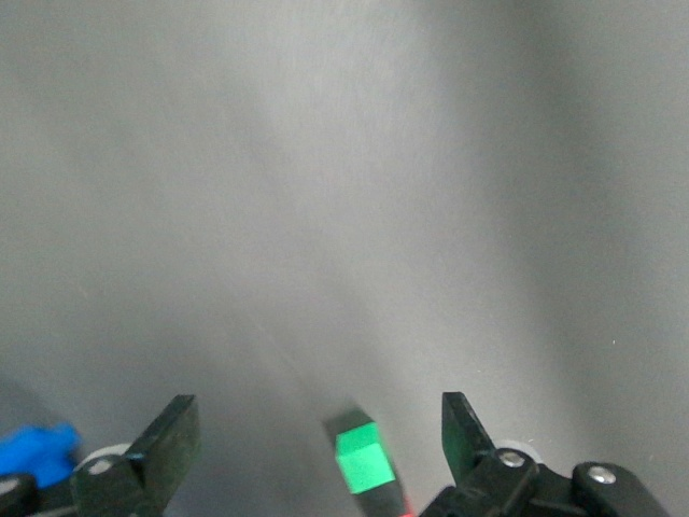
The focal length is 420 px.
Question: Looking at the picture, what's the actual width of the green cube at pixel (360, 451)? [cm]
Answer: 3.8 cm.

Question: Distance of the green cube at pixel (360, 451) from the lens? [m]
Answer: 0.333 m.

